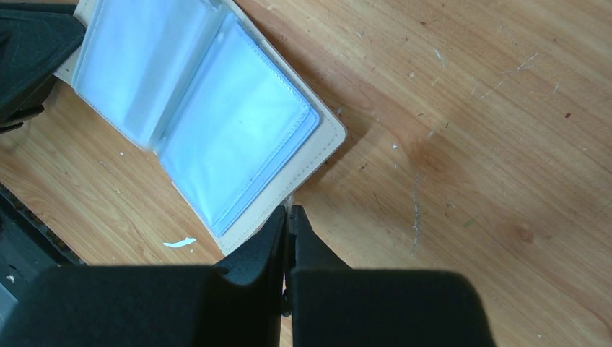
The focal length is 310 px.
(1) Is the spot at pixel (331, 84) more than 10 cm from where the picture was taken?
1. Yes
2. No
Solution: 1
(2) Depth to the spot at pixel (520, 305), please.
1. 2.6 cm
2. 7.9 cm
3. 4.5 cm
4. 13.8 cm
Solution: 4
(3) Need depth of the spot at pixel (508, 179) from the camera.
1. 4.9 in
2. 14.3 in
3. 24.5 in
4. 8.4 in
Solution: 1
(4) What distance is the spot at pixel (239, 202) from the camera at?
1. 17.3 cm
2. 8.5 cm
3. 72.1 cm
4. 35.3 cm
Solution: 1
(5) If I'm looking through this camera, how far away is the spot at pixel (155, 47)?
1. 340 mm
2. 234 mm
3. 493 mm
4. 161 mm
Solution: 4
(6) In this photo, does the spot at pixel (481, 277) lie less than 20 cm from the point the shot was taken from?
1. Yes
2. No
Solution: 1
